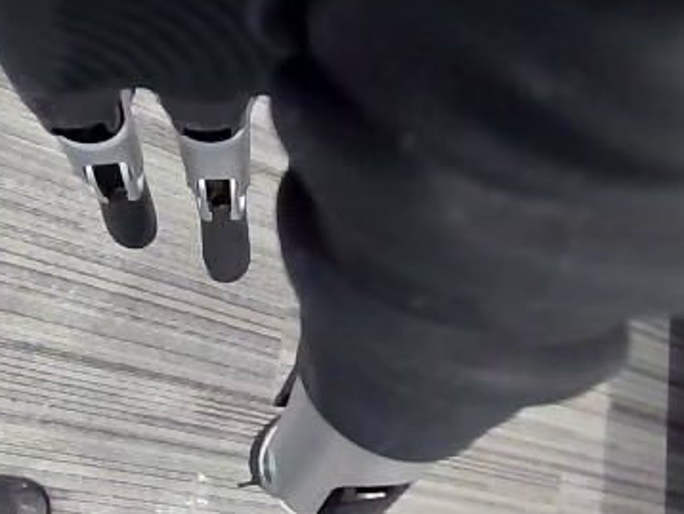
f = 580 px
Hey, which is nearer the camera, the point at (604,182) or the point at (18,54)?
The point at (604,182).

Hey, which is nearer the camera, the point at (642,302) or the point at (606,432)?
The point at (642,302).

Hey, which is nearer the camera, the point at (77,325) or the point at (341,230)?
The point at (341,230).

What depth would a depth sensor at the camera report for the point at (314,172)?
2.5 in.

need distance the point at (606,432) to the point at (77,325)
30.9 in.

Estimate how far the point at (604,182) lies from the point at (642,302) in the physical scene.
0.7 in.

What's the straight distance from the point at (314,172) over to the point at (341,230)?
0.3 in.

